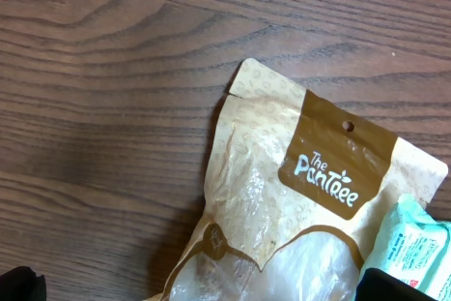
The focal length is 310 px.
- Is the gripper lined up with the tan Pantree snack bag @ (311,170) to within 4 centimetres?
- No.
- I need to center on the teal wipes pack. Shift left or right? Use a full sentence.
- To bring the tool in line with the teal wipes pack, nudge it right.
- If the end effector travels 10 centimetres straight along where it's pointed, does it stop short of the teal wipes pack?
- No.
